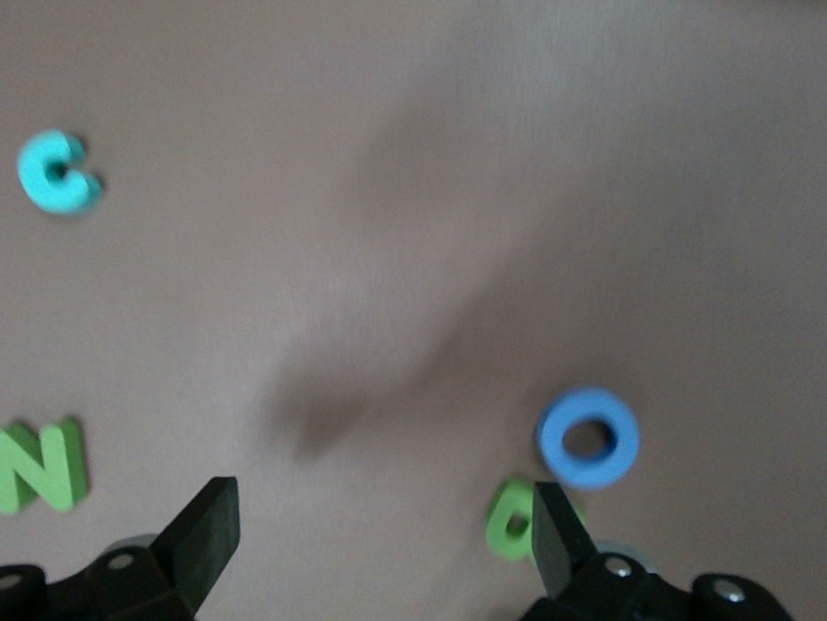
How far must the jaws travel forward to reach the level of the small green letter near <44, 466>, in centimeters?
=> 1.6cm.
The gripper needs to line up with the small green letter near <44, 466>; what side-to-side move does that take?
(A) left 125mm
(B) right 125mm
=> (A)
